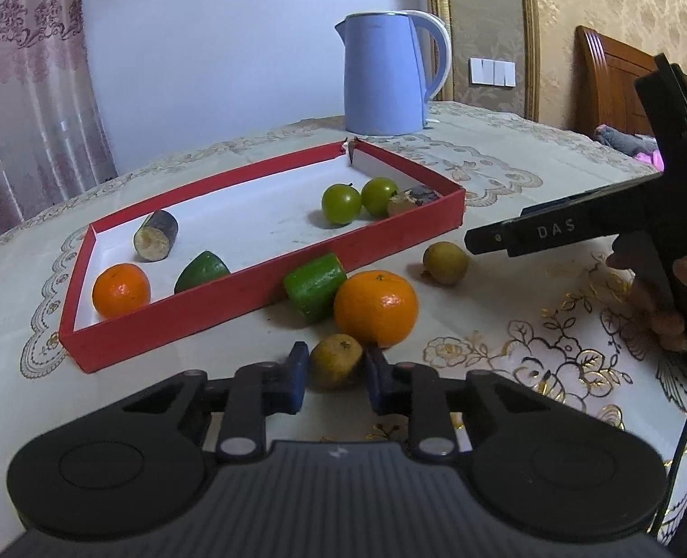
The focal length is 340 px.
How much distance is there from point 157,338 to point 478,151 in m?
0.47

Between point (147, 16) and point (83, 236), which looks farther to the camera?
point (147, 16)

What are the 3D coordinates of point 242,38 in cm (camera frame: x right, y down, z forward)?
(-32.8, -78.3, 86.5)

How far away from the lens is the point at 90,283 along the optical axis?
0.736 feet

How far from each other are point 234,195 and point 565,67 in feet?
4.18

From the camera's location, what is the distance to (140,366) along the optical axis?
0.17m

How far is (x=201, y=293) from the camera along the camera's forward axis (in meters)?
0.18

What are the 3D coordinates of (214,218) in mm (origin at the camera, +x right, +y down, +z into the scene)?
(-127, -59, 311)

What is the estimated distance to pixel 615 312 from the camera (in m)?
0.16

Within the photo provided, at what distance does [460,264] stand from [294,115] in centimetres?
105.8

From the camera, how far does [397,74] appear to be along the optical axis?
0.49 m

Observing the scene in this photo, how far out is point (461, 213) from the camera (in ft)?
0.86

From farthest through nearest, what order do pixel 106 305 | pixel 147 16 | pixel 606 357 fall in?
pixel 147 16 > pixel 106 305 > pixel 606 357

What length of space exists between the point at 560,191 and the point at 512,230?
24.4 centimetres

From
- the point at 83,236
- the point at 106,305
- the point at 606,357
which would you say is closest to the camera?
the point at 606,357

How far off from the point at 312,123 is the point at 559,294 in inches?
23.47

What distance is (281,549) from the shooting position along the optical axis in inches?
1.45

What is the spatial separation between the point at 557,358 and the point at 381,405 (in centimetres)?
10.8

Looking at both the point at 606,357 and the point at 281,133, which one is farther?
the point at 281,133

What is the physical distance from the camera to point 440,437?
0.212ft

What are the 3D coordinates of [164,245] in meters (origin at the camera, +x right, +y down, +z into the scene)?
(-0.149, -0.027, 0.252)

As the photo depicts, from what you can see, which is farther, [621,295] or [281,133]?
[281,133]

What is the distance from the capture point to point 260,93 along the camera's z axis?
1.00 metres
